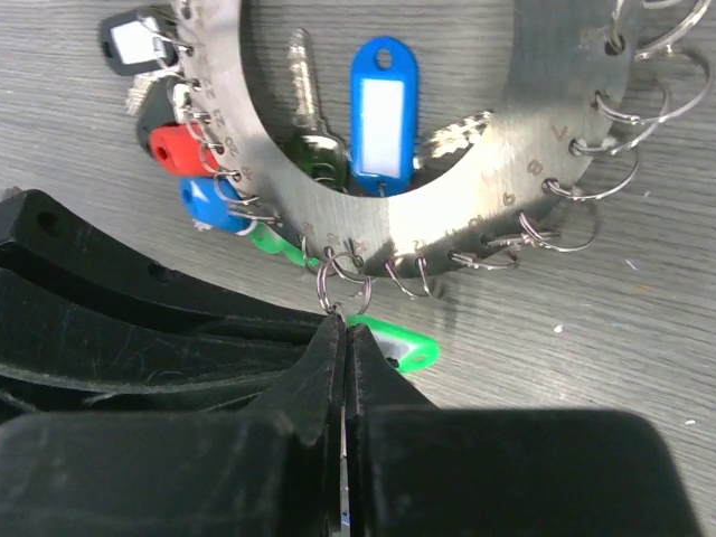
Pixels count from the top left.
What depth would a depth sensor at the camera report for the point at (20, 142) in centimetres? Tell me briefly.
Roughly 28.0 cm from the viewpoint.
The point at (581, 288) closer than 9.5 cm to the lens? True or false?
false
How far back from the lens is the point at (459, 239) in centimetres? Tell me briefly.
Roughly 14.9 cm.
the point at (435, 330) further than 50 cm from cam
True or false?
false
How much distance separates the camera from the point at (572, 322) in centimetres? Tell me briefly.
Roughly 15.6 cm.
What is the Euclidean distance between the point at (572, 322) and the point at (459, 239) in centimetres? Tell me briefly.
Just about 4.7 cm.
